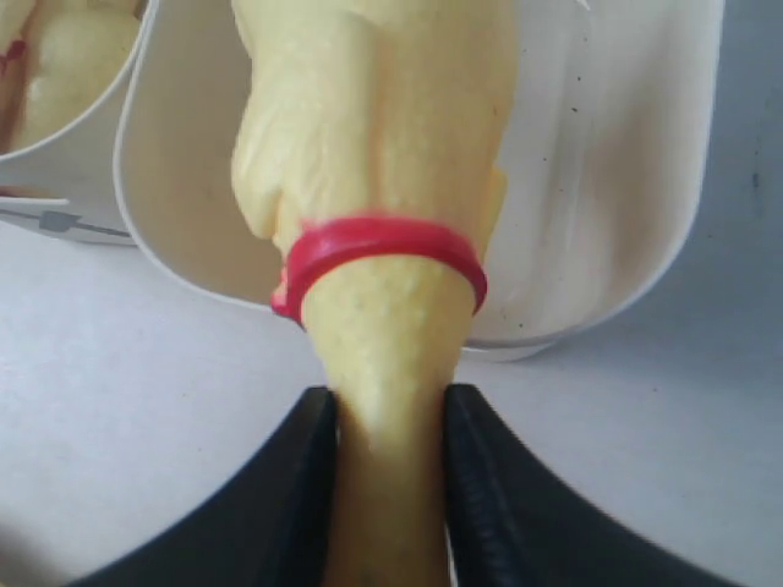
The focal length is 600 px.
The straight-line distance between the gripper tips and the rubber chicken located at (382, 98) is 6.4 cm.
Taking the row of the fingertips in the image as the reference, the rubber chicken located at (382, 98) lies above it.
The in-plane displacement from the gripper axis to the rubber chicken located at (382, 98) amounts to 0.1 cm left and 6.2 cm up.
